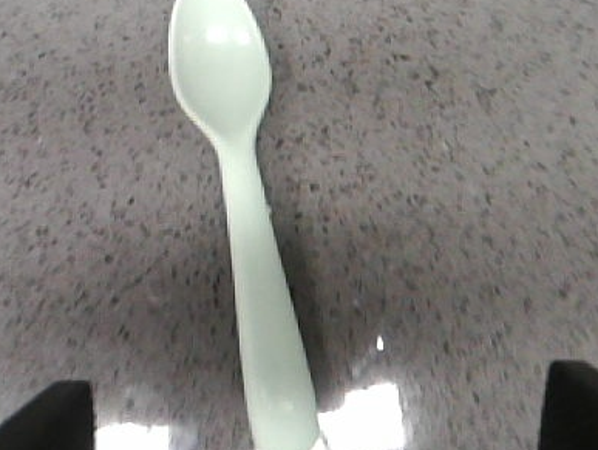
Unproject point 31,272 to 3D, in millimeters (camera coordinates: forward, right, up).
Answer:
(246, -85, -15)

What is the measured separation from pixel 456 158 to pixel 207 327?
0.335ft

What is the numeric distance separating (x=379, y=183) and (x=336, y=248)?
2.7 centimetres

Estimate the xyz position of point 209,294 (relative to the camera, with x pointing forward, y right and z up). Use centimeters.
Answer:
(25.0, -2.9, -2.3)

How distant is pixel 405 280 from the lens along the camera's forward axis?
0.26 m

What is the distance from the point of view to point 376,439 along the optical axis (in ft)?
0.82

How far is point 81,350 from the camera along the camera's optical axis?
0.24 metres

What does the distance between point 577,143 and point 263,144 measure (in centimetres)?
11.0

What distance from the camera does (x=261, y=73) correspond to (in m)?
0.25

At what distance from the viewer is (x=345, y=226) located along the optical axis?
0.843 feet

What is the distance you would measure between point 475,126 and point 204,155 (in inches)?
3.69

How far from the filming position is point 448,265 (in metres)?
0.26

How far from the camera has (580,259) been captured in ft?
0.86

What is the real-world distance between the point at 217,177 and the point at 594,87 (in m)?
0.14

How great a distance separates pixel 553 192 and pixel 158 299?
0.458 feet

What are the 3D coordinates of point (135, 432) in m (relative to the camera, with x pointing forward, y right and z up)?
(0.243, -0.052, -0.065)

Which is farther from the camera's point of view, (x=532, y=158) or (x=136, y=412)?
(x=532, y=158)

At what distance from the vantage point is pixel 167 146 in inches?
10.02

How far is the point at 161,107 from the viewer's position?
25.6cm
